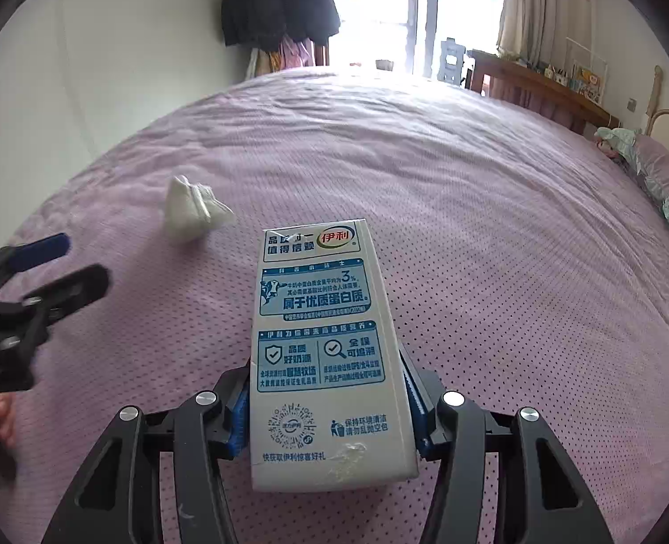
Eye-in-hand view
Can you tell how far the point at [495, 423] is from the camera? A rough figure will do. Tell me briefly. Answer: From the lens, the point at [495, 423] is about 3in away.
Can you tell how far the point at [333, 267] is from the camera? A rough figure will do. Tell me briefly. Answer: From the lens, the point at [333, 267] is about 5in away.
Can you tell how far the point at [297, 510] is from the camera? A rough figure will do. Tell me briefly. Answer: From the lens, the point at [297, 510] is about 3in away.
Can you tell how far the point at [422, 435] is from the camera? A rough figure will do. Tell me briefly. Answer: From the lens, the point at [422, 435] is about 3in away.
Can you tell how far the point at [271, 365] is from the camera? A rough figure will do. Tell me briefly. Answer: From the lens, the point at [271, 365] is about 4in away.
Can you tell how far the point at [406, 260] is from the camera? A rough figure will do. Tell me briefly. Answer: From the lens, the point at [406, 260] is about 7in away.
